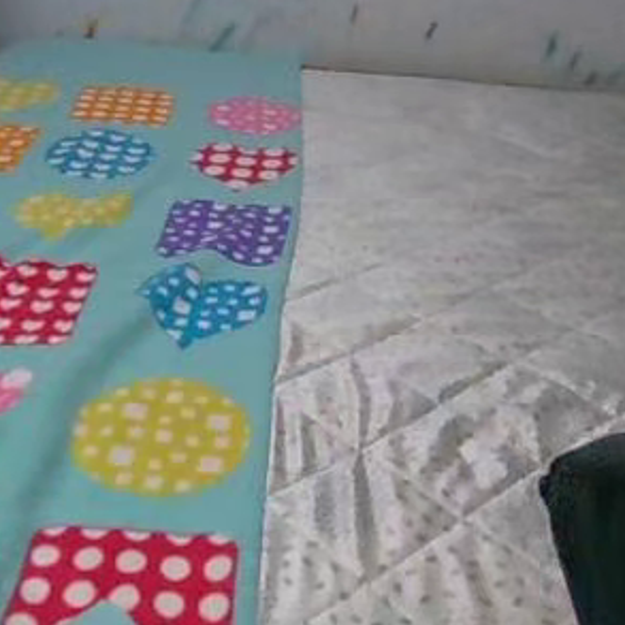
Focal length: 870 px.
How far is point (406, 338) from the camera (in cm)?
79.1
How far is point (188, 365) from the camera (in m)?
0.735
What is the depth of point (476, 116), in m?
1.253
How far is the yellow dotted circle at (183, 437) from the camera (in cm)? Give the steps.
Actual size ≈ 13.4 cm
Endpoints: (73, 437), (248, 437)
Size in the image = 248 - 73 = 175 px
Depth = focal length · actual size / size in the image = 870 · 13.4 / 175 = 66.6 cm
